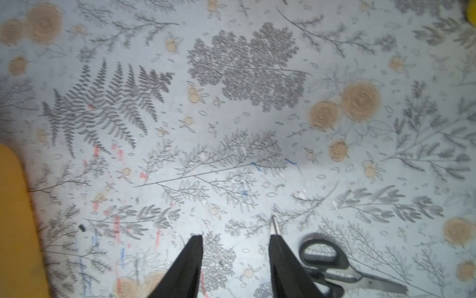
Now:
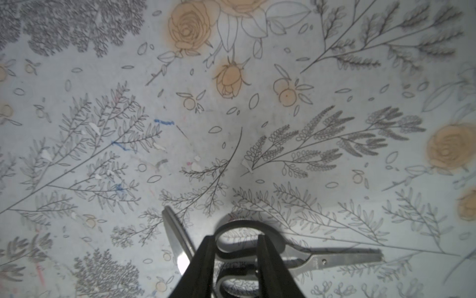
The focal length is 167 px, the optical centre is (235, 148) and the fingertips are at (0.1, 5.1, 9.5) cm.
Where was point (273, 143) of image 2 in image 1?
[354, 196]
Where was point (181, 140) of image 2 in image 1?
[298, 176]
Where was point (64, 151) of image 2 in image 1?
[216, 158]
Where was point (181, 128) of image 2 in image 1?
[300, 168]
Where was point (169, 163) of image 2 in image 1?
[285, 187]
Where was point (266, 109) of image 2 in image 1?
[355, 174]
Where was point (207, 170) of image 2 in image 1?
[309, 200]
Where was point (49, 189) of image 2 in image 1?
[194, 179]
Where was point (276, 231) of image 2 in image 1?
[344, 254]
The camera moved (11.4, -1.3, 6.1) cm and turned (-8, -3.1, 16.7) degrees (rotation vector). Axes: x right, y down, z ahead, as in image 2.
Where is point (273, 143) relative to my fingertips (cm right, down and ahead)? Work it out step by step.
Same point in image 1: (354, 196)
Lens distortion: small
Without the rotation = (354, 196) rotated by (8, 3.1, -16.7) degrees = (372, 135)
Shift in x = 372 − 273 = 99 px
Pixels from centre = 372 − 235 = 137 px
Depth = (focal length × move right − pixels from centre × move ahead) / shift = (167 × 11.4 − 137 × 6.1) / 99 = (1903.8 − 835.7) / 99 = 1068.1 / 99 = 10.8 cm
Right of the camera = (x − centre x) × depth / focal length = (273 − 235) × 10.8 / 167 = 2.5 cm
Down from the camera = (y − centre y) × depth / focal length = (143 − 148) × 10.8 / 167 = -0.3 cm
From the fingertips = (right, down, depth) − fingertips = (2.5, -0.3, 10.8) − (0.1, 5.1, 9.5) = (2.4, -5.4, 1.3) cm
Would the fingertips close on that exact spot? no
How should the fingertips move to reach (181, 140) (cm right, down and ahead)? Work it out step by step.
Same point in image 1: (298, 176)
Lens distortion: small
Without the rotation = (298, 176) rotated by (8, 3.1, -16.7) degrees = (310, 132)
Shift in x = 310 − 181 = 129 px
Pixels from centre = 310 − 235 = 75 px
Depth = (focal length × move right − pixels from centre × move ahead) / shift = (167 × 11.4 − 75 × 6.1) / 129 = (1903.8 − 457.5) / 129 = 1446.3 / 129 = 11.2 cm
Right of the camera = (x − centre x) × depth / focal length = (181 − 235) × 11.2 / 167 = -3.6 cm
Down from the camera = (y − centre y) × depth / focal length = (140 − 148) × 11.2 / 167 = -0.5 cm
From the fingertips = (right, down, depth) − fingertips = (-3.6, -0.5, 11.2) − (0.1, 5.1, 9.5) = (-3.7, -5.6, 1.7) cm
Would the fingertips close on that exact spot? no
